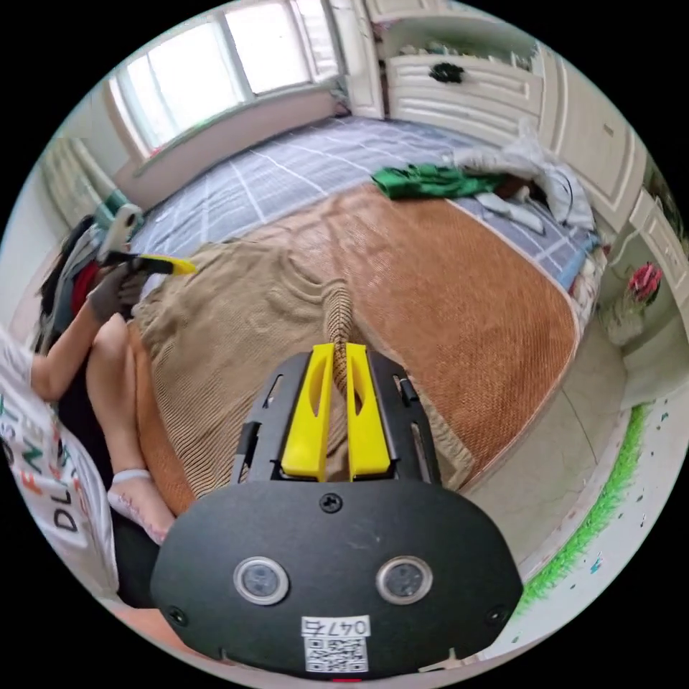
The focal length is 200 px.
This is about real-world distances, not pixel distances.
The distance from the spot at pixel <192, 369> to the spot at pixel <443, 237> is 0.50 m.
Comparing the spot at pixel <373, 451> and the spot at pixel <443, 237>, the smaller distance from the camera belongs to the spot at pixel <373, 451>.
The camera depth at the spot at pixel <192, 369> is 0.27 m.
From the look of it, the spot at pixel <357, 283> is 0.30 m from the camera.
Of the two, the spot at pixel <177, 298> and the spot at pixel <367, 454>, the one nearest the camera is the spot at pixel <367, 454>.
The image puts the spot at pixel <175, 327> at a depth of 0.30 m.
